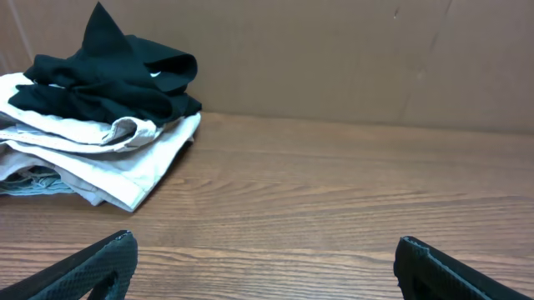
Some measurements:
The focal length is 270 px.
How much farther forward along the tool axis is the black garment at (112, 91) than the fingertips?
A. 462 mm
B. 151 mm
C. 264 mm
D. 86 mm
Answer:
C
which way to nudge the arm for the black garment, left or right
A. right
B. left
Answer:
B
